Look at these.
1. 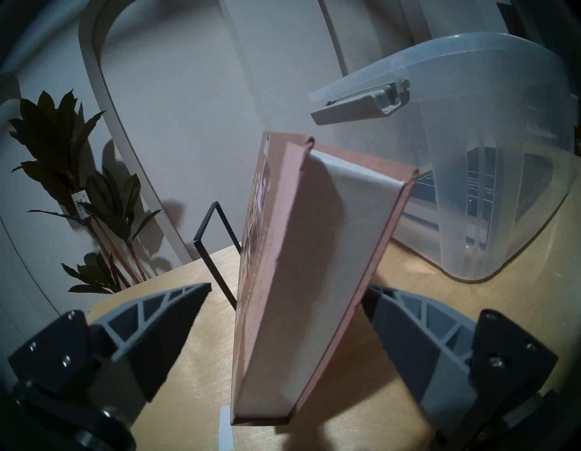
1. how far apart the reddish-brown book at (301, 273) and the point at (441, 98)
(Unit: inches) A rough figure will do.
6
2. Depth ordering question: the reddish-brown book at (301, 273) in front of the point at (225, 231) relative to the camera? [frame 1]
Yes.
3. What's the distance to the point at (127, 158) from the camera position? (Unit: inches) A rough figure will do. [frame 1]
43
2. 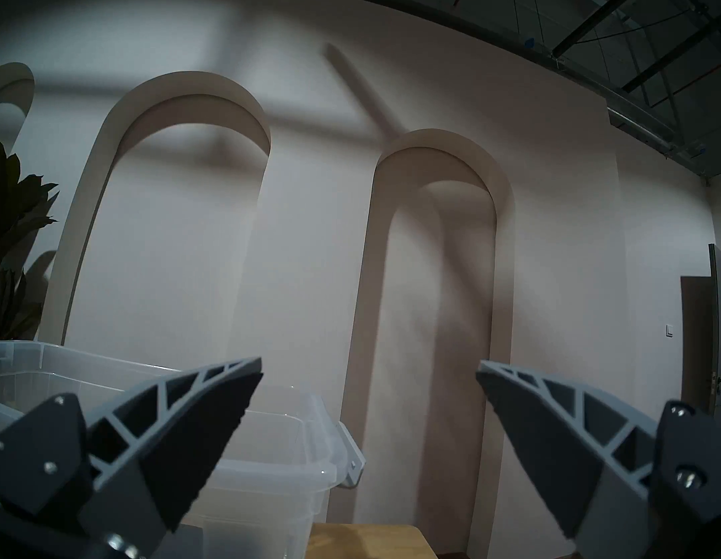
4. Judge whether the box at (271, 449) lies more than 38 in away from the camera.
No.
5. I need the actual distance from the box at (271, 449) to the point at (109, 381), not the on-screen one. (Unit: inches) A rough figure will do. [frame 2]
9
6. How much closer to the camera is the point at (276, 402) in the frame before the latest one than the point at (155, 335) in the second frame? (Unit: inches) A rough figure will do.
50
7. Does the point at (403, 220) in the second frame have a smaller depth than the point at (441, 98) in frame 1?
No.
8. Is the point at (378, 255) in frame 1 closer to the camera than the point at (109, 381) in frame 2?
Yes.
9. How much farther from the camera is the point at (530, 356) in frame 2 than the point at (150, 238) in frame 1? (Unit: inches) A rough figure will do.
13
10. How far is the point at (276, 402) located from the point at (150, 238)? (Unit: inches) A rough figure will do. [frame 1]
53
